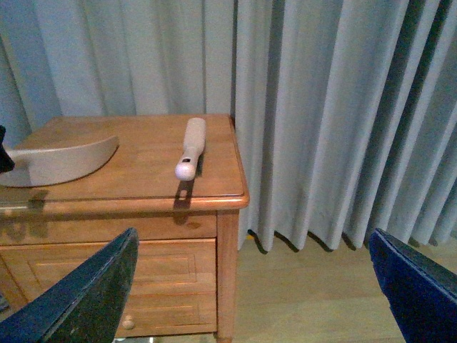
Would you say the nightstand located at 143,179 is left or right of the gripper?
Confirmed: left.
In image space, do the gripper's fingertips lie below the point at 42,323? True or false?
False.
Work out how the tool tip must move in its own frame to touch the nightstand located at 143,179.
You'd move 15.7 cm to the left, 18.8 cm down and 35.1 cm forward.
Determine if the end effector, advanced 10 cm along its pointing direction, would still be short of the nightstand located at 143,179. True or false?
True
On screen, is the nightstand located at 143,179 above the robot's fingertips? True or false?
True.
